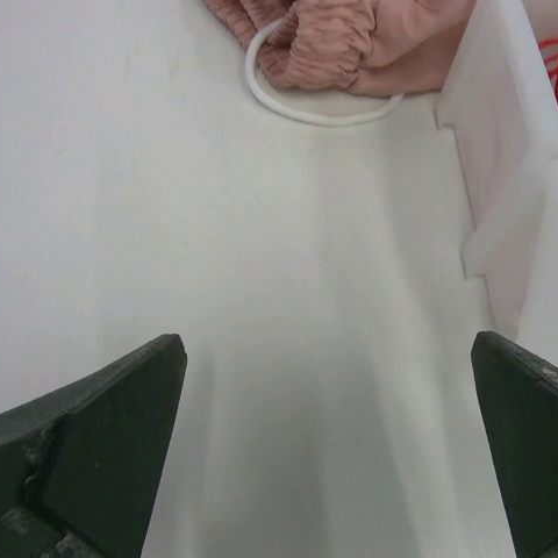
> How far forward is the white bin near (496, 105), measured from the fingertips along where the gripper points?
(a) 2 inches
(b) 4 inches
b
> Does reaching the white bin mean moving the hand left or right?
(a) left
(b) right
b
